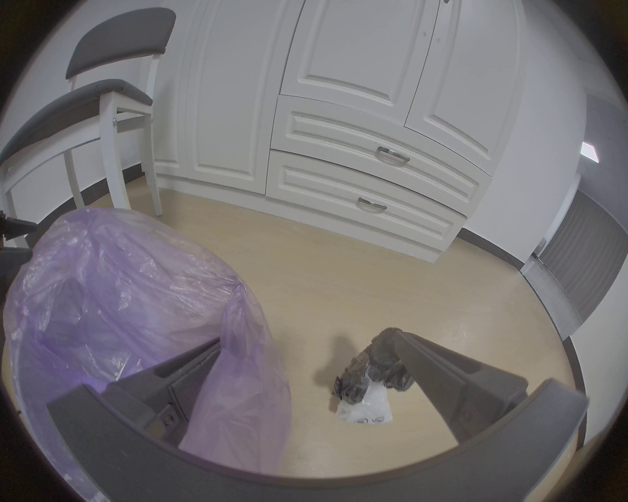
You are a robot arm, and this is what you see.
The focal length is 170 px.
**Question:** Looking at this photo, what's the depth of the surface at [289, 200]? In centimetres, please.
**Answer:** Estimated at 63.4 centimetres.

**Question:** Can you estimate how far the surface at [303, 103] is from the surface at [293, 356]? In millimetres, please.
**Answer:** roughly 667 millimetres

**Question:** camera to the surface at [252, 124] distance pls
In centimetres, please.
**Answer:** Its depth is about 47.2 centimetres.

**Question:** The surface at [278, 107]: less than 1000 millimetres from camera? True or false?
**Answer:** true

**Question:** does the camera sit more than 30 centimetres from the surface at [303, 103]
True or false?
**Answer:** true

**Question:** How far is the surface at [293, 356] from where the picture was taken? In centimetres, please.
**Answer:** It's about 30.3 centimetres away.

